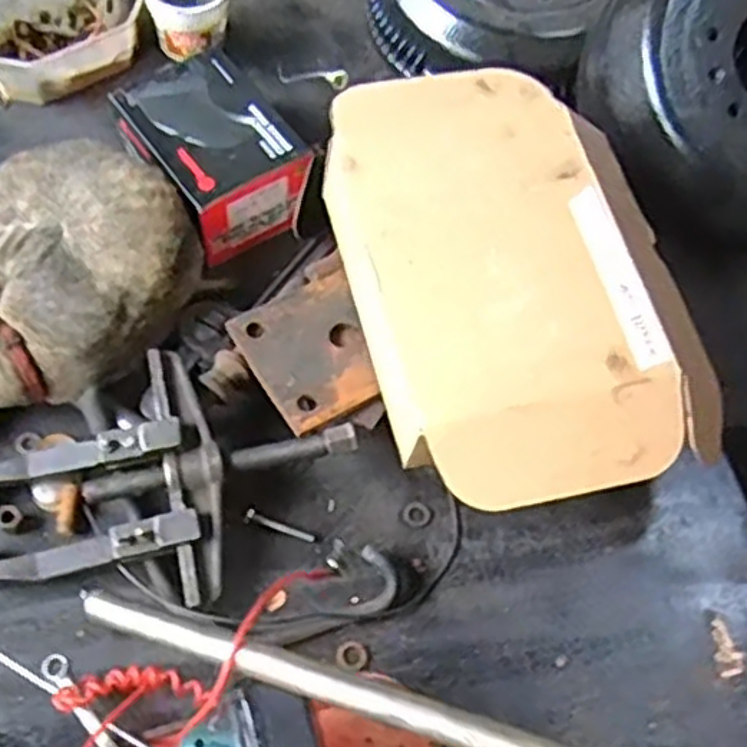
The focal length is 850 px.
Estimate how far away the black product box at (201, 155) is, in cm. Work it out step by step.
Opposite edges: (166, 65), (280, 234)
True span ≈ 19.8 cm
Apparent span = √((280 - 166)² + (234 - 65)²) = 204 px
Depth = focal length · true span / apparent span = 850 · 19.8 / 204 = 82.5 cm
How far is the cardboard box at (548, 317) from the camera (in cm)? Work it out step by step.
Opposite edges: (455, 72), (582, 494)
True span ≈ 35.2 cm
Apparent span = √((582 - 455)² + (494 - 72)²) = 441 px
Depth = focal length · true span / apparent span = 850 · 35.2 / 441 = 67.8 cm
